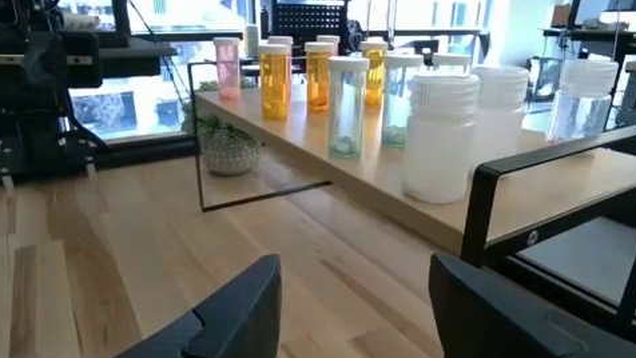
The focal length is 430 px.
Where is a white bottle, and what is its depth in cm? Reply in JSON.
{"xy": [444, 95], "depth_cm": 19.9}
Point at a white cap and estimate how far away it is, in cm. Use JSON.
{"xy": [341, 63], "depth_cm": 25.9}
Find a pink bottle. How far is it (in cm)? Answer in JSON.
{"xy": [225, 43], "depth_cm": 43.9}
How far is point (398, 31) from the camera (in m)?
4.557
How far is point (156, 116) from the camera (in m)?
0.947
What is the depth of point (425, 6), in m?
4.555
